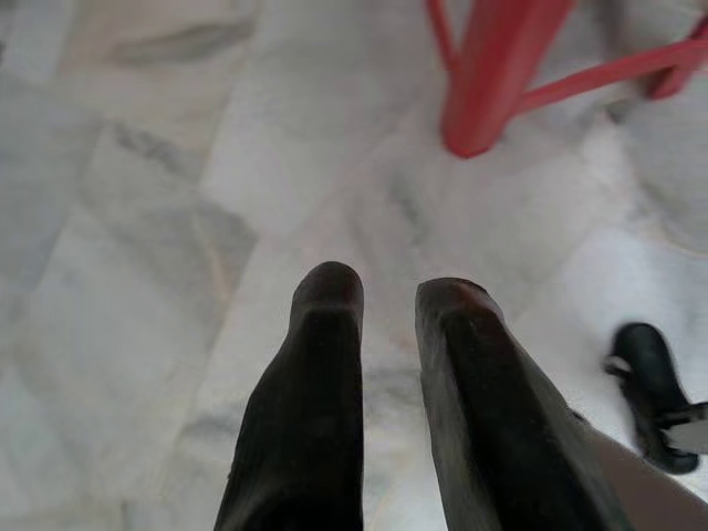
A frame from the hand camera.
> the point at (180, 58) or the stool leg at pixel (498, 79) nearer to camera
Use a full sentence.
From the camera's viewpoint, the closer of the point at (180, 58) and the stool leg at pixel (498, 79) is the stool leg at pixel (498, 79).
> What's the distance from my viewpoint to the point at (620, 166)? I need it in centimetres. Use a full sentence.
Relative to the camera, the point at (620, 166) sits at a depth of 62.1 centimetres.
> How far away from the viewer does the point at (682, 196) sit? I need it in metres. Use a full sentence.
The z-distance from the camera to the point at (682, 196) is 0.609 metres.
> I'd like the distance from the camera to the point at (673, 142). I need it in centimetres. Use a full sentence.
From the viewpoint of this photo, the point at (673, 142) is 61.5 centimetres away.
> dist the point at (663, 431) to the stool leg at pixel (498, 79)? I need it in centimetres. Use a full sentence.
Between the point at (663, 431) and the stool leg at pixel (498, 79), the distance is 47.1 centimetres.
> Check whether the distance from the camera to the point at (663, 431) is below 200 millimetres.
no
